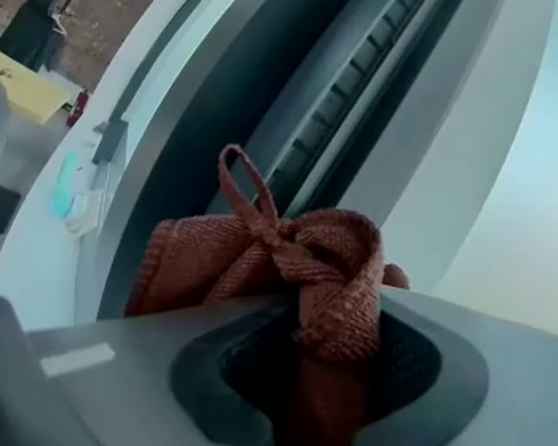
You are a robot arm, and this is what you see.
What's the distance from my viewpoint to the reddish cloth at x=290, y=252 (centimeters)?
9.2 cm, roughly.
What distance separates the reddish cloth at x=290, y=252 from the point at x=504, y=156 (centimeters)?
About 12.6 cm apart.
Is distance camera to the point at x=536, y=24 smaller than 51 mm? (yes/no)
no
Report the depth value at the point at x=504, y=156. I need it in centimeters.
It's 9.3 cm away.
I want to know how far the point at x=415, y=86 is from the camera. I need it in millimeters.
90 mm.
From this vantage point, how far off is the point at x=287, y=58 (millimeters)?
Estimated at 97 mm.
